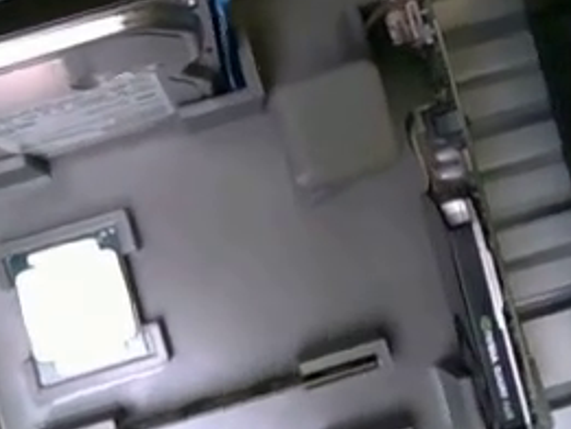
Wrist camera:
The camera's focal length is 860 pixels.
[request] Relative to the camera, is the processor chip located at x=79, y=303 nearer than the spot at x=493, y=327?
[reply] No.
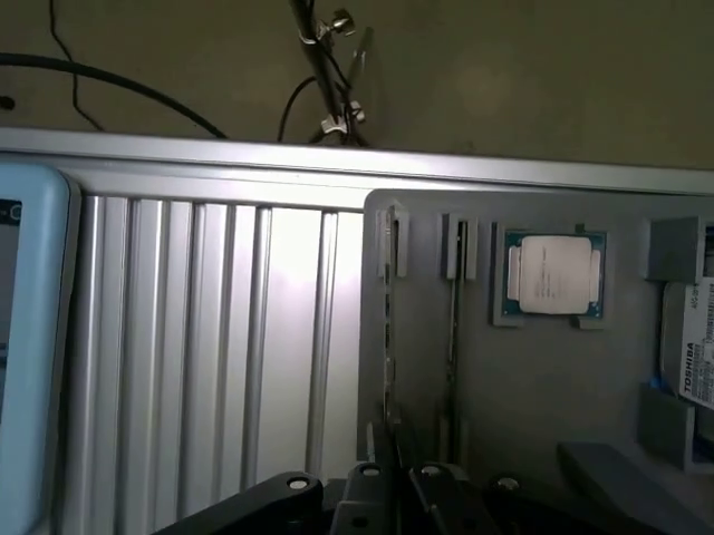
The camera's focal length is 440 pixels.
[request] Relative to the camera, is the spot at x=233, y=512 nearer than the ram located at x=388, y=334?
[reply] Yes.
